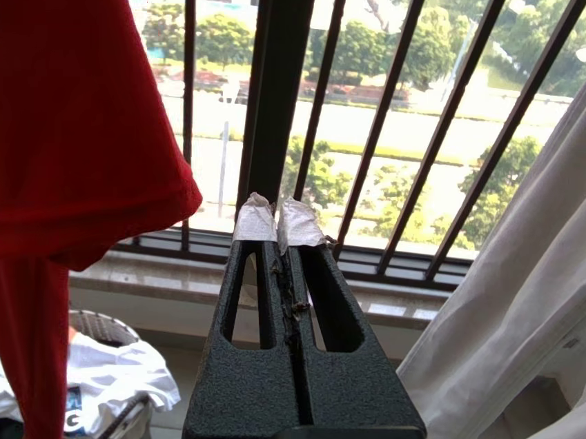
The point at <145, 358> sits 82.7 cm from the camera.
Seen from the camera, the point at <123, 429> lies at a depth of 72.8 cm.
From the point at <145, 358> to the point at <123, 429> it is 13.7 cm.
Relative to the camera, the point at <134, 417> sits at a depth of 74.7 cm.
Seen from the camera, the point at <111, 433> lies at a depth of 70.9 cm.
